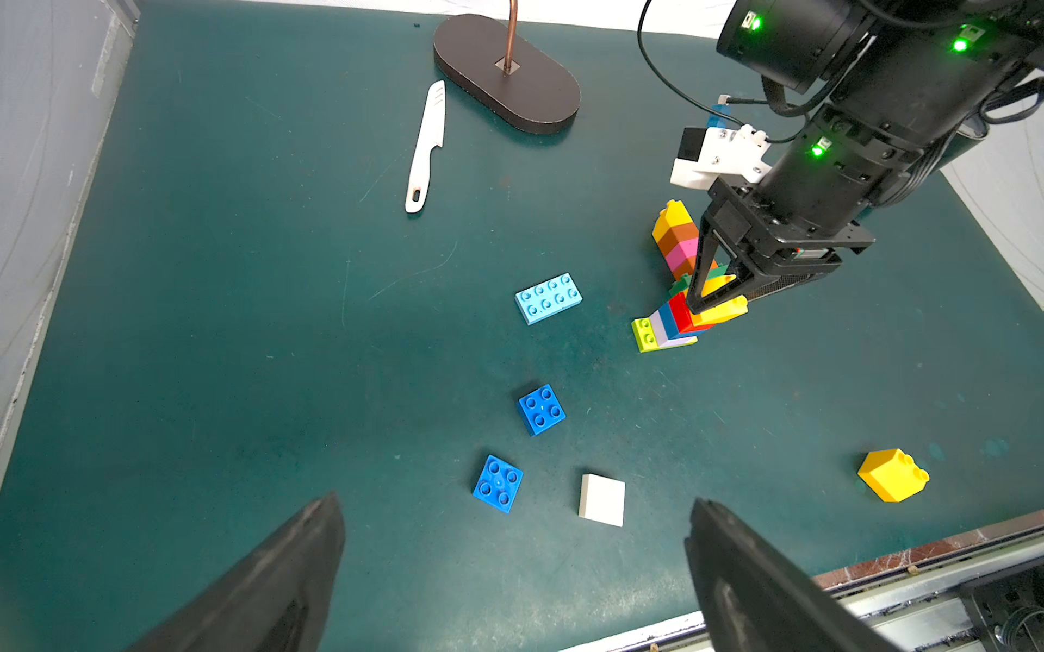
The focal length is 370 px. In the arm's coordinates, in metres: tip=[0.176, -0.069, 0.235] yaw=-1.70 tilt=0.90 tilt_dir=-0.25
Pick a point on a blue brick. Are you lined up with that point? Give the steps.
Blue brick: at (502, 478)
Going straight down, the gripper lands at: (473, 500)
Offset right in the image ≈ 0.022 m
Offset up in the image ≈ 0.015 m
Image right, in the arm's axes = (cos(yaw), sin(yaw)) = (cos(-1.70), sin(-1.70)) = (-0.129, -0.992)
Image up, in the arm's axes = (-sin(yaw), cos(yaw)) = (0.992, -0.129)
Move = offset right * image right + offset up * image up = 0.022 * (-0.129, -0.992) + 0.015 * (0.992, -0.129) = (0.012, -0.024) m
Target = tip + move = (0.176, -0.069) + (0.012, -0.024) = (0.188, -0.093) m
Length of the move = sqrt(0.012^2 + (-0.024)^2) = 0.027 m
Lined up (within 0.02 m)? 0.027 >= 0.02, so no
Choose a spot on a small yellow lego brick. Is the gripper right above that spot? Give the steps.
Small yellow lego brick: at (889, 471)
Going straight down, the gripper lands at: (473, 500)
Offset right in the image ≈ 0.383 m
Offset up in the image ≈ 0.020 m
Image right, in the arm's axes = (cos(yaw), sin(yaw)) = (cos(-1.70), sin(-1.70)) = (-0.129, -0.992)
Image up, in the arm's axes = (-sin(yaw), cos(yaw)) = (0.992, -0.129)
Move = offset right * image right + offset up * image up = 0.383 * (-0.129, -0.992) + 0.020 * (0.992, -0.129) = (-0.030, -0.383) m
Target = tip + move = (0.176, -0.069) + (-0.030, -0.383) = (0.146, -0.452) m
Length of the move = sqrt((-0.030)^2 + (-0.383)^2) = 0.384 m
Lined up (within 0.02 m)? 0.384 >= 0.02, so no
